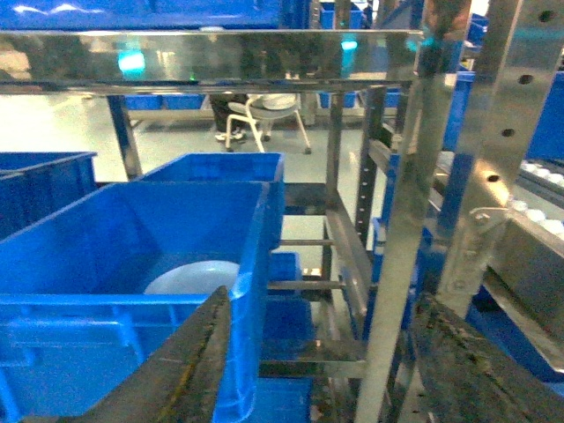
From the viewpoint of this photo, point [184, 367] is 6.8 cm away.
From the viewpoint of this photo, the tray at [194, 275] is 67.2 cm away.
From the viewpoint of this photo, point [465, 32] is 28.5 cm away.
From the viewpoint of this photo, point [231, 408] is 38.3 cm away.
From the viewpoint of this photo, point [487, 171] is 36.8 cm away.
From the viewpoint of this photo, point [523, 251] is 36.5 cm away.
The estimated distance from the tray at [194, 275] to point [466, 261] is 46.8 cm.
The distance separating point [487, 171] and point [202, 388] is roughly 38.1 cm.
